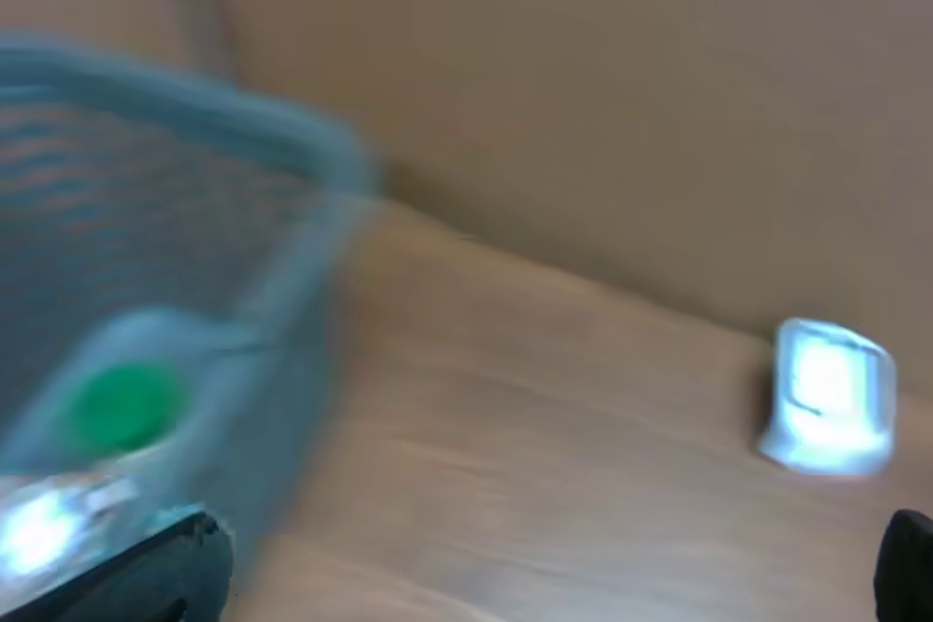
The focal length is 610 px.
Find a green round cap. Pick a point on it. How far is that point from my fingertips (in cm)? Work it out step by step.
Where the fingertips would meet: at (528, 549), depth ≈ 9.5 cm
Green round cap: at (130, 400), depth ≈ 43.4 cm
Forward = object depth - fingertip depth = 43.4 - 9.5 = 33.9 cm
Right of the fingertips ≈ -29.2 cm
Down from the fingertips ≈ 1.3 cm
Straight-line distance = √(forward² + right² + down²) = √(33.9² + (-29.2)² + 1.3²) = 44.8 cm
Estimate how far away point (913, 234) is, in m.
0.537
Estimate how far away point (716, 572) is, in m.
0.535
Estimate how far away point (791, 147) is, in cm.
51.6
